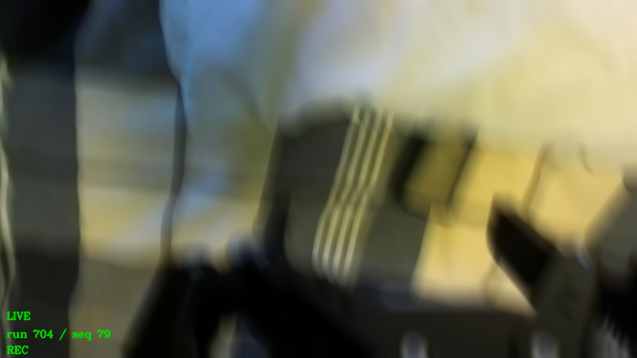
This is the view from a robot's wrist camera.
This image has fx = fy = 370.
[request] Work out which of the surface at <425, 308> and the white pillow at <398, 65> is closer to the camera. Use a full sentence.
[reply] Between the surface at <425, 308> and the white pillow at <398, 65>, the one that comes first in depth is the surface at <425, 308>.
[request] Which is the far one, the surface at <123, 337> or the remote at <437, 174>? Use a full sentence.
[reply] Of the pair the surface at <123, 337> and the remote at <437, 174>, the one farther out is the surface at <123, 337>.
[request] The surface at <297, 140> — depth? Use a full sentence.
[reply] Looking through the camera, the surface at <297, 140> is about 11.9 in away.
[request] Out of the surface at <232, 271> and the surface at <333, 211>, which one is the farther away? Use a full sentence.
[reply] Looking at the surface at <232, 271> and the surface at <333, 211>, the one further back is the surface at <333, 211>.
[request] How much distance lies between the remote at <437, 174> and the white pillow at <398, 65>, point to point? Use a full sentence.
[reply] distance from the remote at <437, 174> to the white pillow at <398, 65> is roughly 4.8 in
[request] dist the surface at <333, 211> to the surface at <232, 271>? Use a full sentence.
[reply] The distance separating the surface at <333, 211> and the surface at <232, 271> is roughly 8.4 in.
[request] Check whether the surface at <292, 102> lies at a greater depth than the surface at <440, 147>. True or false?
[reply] False
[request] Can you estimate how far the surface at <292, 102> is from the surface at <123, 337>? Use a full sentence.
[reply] The real-world distance between the surface at <123, 337> and the surface at <292, 102> is approximately 11.4 in.
